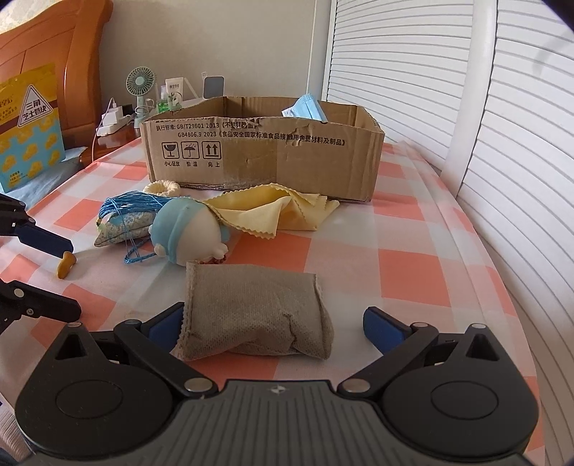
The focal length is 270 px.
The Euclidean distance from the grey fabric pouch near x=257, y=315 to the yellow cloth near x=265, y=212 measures 7.9 centimetres.
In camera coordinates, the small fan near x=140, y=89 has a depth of 68.0 centimetres.
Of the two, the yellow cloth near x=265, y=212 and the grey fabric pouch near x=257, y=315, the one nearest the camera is the grey fabric pouch.
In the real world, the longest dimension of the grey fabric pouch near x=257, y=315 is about 7.8 centimetres.
